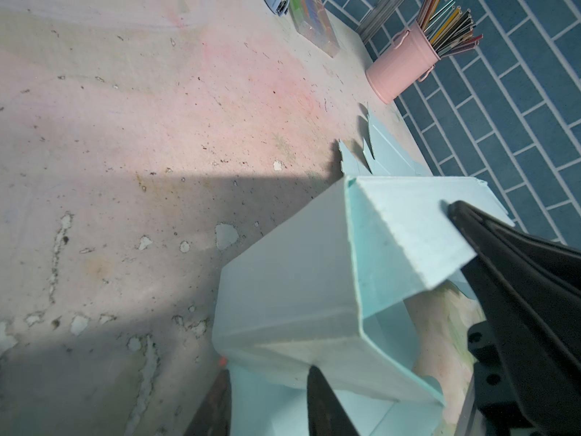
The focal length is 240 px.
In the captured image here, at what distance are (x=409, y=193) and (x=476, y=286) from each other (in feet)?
0.144

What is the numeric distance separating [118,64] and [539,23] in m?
0.776

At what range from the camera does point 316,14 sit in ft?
1.585

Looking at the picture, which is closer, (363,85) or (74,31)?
(74,31)

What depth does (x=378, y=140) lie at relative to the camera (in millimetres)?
481

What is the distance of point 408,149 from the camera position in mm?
602

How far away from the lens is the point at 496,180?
0.631 metres

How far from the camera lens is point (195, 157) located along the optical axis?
186 millimetres

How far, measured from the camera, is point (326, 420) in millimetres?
65

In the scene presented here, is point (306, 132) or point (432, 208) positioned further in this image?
point (306, 132)

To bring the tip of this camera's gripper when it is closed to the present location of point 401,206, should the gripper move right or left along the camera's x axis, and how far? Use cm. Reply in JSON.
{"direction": "right", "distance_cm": 5.0}

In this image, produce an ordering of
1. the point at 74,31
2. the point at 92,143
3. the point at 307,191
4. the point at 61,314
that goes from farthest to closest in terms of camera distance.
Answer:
the point at 307,191
the point at 74,31
the point at 92,143
the point at 61,314

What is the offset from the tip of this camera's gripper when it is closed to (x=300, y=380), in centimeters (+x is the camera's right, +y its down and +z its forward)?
(1.5, 1.8, 2.8)

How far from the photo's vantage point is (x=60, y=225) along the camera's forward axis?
0.113m

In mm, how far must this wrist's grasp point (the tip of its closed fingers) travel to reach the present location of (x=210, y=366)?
59

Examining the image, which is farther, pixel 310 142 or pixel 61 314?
pixel 310 142

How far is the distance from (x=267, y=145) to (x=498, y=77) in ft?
2.112

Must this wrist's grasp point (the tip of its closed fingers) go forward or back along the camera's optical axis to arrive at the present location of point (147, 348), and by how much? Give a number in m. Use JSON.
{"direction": "forward", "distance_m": 0.025}

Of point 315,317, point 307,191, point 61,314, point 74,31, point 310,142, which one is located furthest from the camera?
point 310,142

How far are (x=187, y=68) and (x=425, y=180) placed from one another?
21.4 cm

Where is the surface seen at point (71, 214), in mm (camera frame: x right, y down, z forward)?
(-115, -2, 118)

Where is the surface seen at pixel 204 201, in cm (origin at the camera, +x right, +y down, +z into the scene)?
(-6.4, -1.1, 17.4)

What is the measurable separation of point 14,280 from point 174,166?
104 mm

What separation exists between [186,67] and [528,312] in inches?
10.68

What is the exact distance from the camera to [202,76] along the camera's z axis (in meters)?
0.232

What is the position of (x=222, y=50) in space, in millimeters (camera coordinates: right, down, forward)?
(-75, -166, 269)

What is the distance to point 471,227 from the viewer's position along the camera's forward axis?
10.6 centimetres
